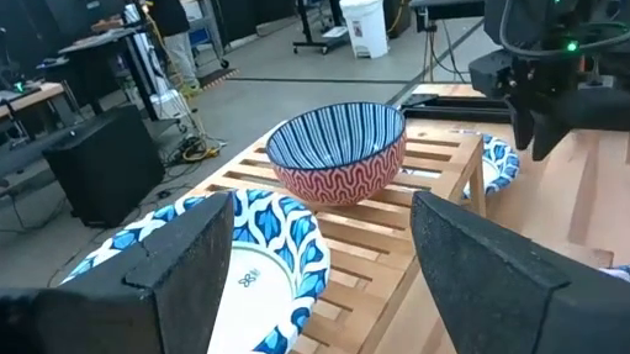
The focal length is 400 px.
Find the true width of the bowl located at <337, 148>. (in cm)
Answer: About 11.2 cm
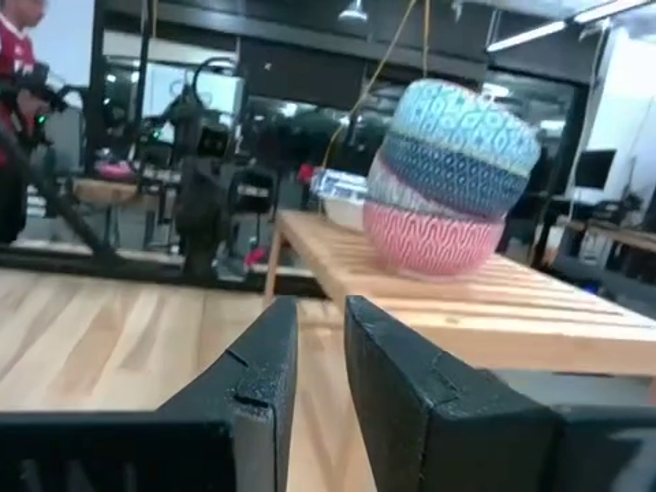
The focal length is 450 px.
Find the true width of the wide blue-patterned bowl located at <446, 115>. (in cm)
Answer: About 4.2 cm
